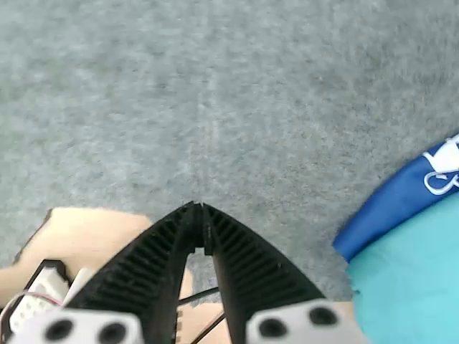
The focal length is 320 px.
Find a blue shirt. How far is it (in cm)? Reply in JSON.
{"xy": [401, 208], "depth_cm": 25.6}
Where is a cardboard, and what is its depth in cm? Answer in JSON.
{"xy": [94, 229], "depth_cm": 25.8}
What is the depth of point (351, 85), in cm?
23.4
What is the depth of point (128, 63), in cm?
21.9
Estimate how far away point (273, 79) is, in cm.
22.9
